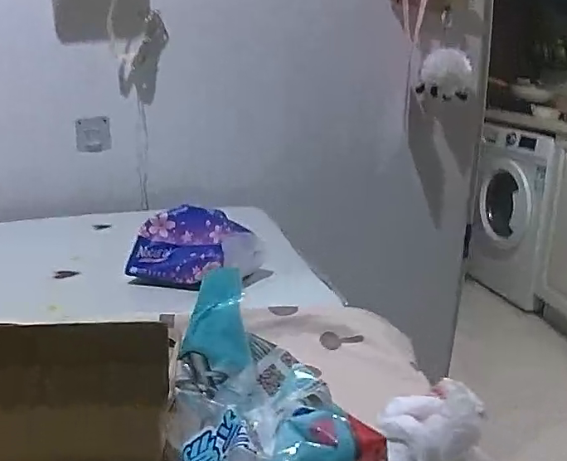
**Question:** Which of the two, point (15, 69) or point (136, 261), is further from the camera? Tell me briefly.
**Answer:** Looking at point (15, 69) and point (136, 261), the one further back is point (15, 69).

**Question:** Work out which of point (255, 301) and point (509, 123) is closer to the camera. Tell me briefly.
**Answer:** Of point (255, 301) and point (509, 123), the camera is closer to point (255, 301).

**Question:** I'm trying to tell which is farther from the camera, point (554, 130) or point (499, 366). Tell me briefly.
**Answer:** Seen from the camera, of point (554, 130) and point (499, 366) the further one is point (554, 130).

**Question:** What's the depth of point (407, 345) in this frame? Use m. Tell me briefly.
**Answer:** The estimated depth of point (407, 345) from the camera is 0.521 m.

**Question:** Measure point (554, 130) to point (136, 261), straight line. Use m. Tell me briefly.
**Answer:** Measured point to point, point (554, 130) and point (136, 261) are 2.361 m apart.

